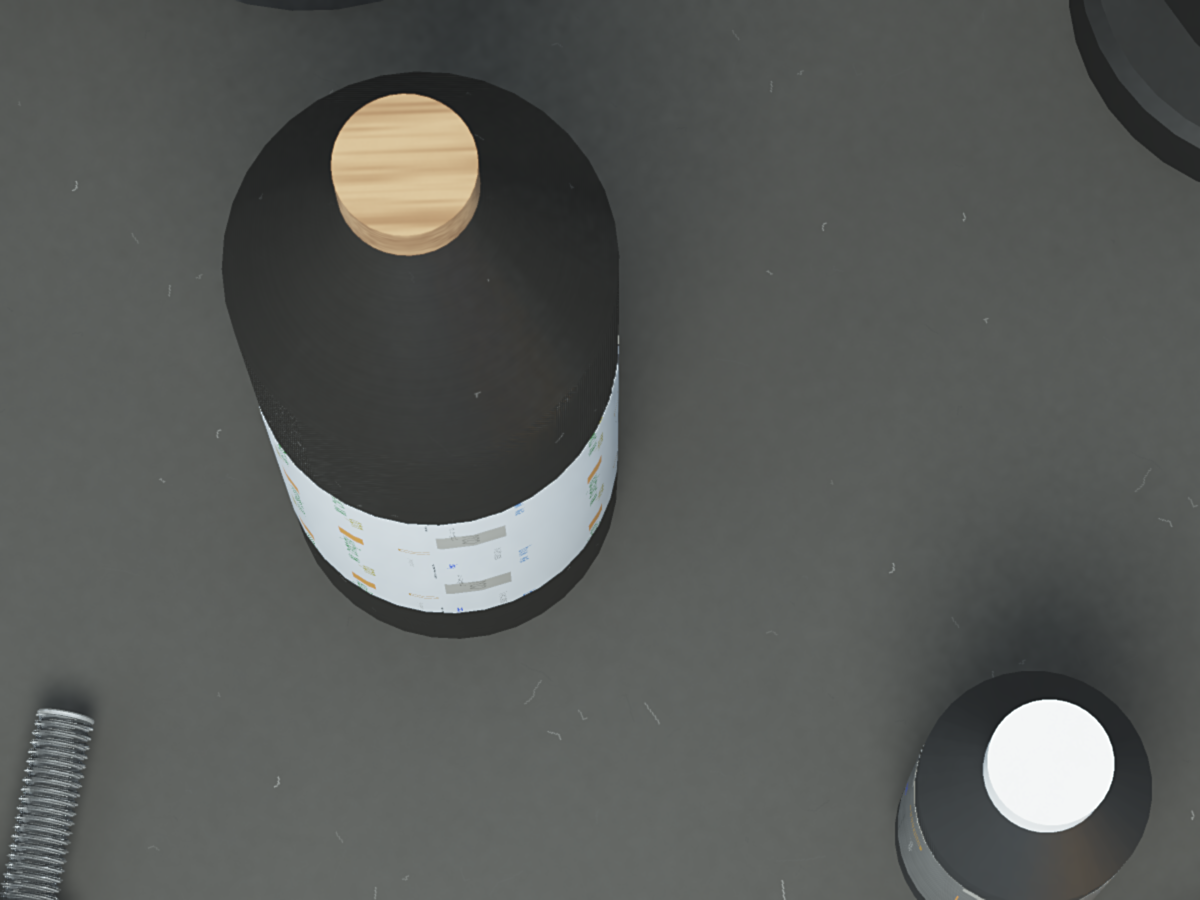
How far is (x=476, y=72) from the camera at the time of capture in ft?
4.100

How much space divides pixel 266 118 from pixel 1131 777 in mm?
315

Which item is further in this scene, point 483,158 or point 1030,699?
point 1030,699

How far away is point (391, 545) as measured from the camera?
109.6cm

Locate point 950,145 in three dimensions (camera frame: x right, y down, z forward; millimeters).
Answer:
(97, -84, 1245)

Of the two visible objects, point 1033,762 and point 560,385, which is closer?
point 560,385

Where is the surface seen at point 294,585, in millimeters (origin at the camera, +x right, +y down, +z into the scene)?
(-83, 37, 1219)

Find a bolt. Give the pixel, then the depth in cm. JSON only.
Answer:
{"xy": [47, 805], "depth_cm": 118.9}

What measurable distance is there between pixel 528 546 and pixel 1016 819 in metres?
0.140

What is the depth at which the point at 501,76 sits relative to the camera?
4.099 feet

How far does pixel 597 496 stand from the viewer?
1.144 metres

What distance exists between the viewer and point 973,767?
1.094 metres

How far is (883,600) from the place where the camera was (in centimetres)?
121.8

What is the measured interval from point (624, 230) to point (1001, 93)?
0.111 metres

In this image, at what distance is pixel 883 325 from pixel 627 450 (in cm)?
7.8

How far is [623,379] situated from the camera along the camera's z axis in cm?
123.1

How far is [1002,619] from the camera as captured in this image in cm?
121.7
